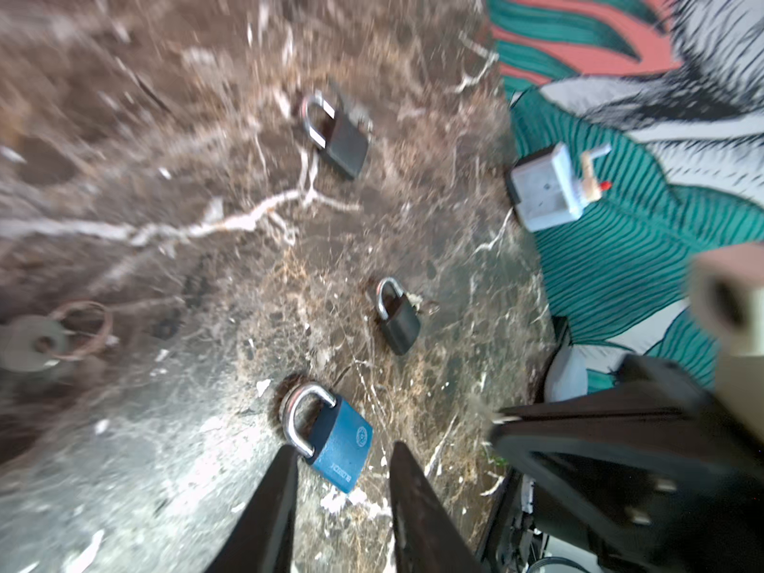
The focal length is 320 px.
**If the silver key located at x=25, y=343 is dragged toward the small blue padlock located at x=337, y=448, which side of the silver key located at x=25, y=343 trails, left or right?**
left

**Suppose a radar at the camera lens pinged once. Would the echo off the silver key located at x=25, y=343 arrive before the echo off the black padlock located at x=401, y=325?**
yes

**If the black padlock located at x=401, y=325 rolls and bumps the silver key located at x=25, y=343, does the silver key located at x=25, y=343 get pushed right or left as the camera sees it?**
left

**Of the black padlock located at x=401, y=325 and the silver key located at x=25, y=343, is the black padlock located at x=401, y=325 the one that isn't nearer the camera?**
yes

